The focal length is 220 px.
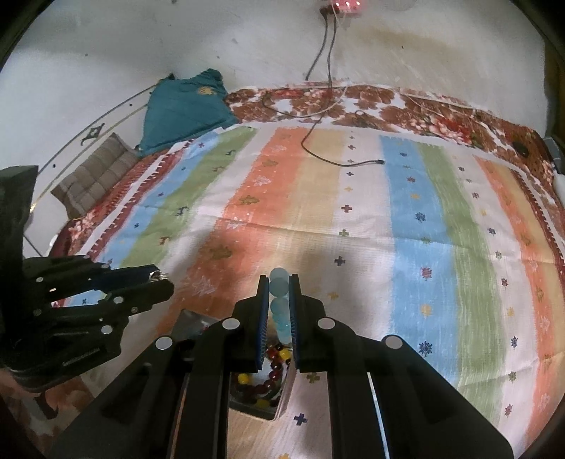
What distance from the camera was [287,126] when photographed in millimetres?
637

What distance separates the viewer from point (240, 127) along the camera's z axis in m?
0.68

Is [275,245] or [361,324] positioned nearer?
[361,324]

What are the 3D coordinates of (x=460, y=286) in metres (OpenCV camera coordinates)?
(0.277, 0.086, 0.244)

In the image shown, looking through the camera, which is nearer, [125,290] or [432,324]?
[125,290]

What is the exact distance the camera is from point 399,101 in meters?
0.64

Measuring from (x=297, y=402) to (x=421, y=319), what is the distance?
0.19 metres

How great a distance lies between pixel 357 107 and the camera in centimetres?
67.2

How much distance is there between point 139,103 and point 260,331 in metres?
1.21

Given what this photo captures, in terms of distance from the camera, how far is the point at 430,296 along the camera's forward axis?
24.9 centimetres

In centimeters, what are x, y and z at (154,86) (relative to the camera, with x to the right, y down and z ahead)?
(-68.8, -78.0, 82.2)

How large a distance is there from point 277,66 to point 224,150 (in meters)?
0.58

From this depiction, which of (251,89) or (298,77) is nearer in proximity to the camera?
(298,77)

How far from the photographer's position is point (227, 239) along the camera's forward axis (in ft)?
1.22

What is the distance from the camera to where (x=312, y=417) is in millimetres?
176

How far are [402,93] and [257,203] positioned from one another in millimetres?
775

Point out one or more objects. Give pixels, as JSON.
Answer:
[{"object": "black cable", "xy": [318, 157]}, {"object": "tray", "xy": [283, 399]}, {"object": "pale blue bead bracelet", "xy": [279, 286]}]

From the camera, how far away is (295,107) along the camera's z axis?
727 millimetres
